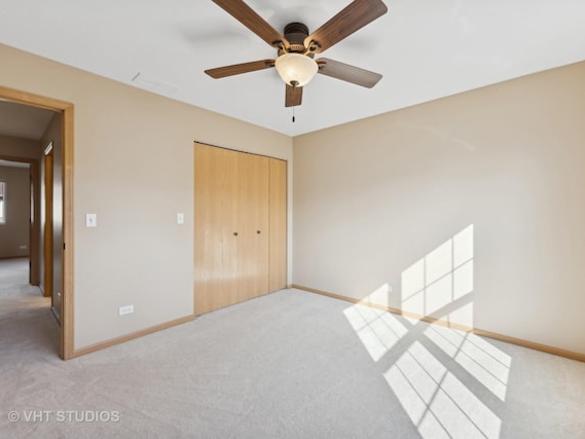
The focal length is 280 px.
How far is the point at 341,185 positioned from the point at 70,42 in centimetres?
309

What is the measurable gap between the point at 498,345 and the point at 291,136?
3.78m

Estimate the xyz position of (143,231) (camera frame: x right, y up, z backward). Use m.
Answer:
(-1.51, -0.13, -2.90)

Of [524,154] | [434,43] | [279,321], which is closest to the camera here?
[434,43]

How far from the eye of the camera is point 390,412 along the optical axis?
1.71 meters

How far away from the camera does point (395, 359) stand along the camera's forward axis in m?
2.33

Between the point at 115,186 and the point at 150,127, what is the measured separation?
711 millimetres

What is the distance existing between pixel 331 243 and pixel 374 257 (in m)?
0.71

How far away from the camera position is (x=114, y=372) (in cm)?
220

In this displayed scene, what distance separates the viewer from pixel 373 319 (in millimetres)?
3220

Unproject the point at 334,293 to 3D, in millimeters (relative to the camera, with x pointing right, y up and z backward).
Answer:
(624, -1082, -4050)

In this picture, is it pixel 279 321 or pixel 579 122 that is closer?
pixel 579 122

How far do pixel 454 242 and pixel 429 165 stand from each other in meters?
0.90

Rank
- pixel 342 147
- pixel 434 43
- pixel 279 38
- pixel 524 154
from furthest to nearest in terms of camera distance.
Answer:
pixel 342 147, pixel 524 154, pixel 434 43, pixel 279 38

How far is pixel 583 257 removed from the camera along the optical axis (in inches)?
88.2

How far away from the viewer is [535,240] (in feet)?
8.05

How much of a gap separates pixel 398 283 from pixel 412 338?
782mm

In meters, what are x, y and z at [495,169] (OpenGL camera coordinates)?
(1.99, 0.49, -2.66)

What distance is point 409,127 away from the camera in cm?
326

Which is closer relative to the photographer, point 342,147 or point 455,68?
point 455,68

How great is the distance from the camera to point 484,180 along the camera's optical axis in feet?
8.95

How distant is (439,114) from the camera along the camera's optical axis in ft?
9.88

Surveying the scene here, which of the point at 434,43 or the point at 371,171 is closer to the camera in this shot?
the point at 434,43
